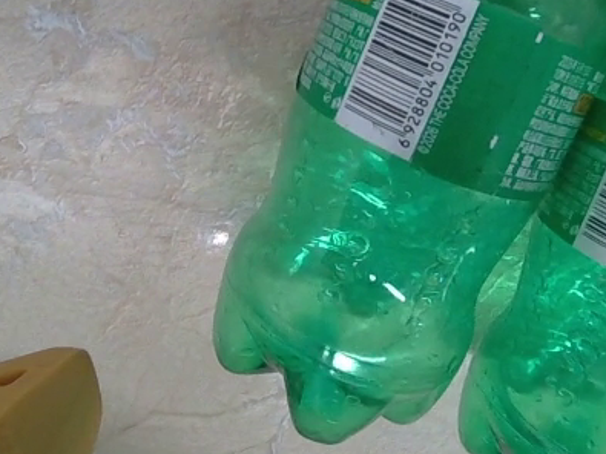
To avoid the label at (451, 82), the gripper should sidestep left.
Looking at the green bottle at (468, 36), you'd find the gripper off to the left in this shot.
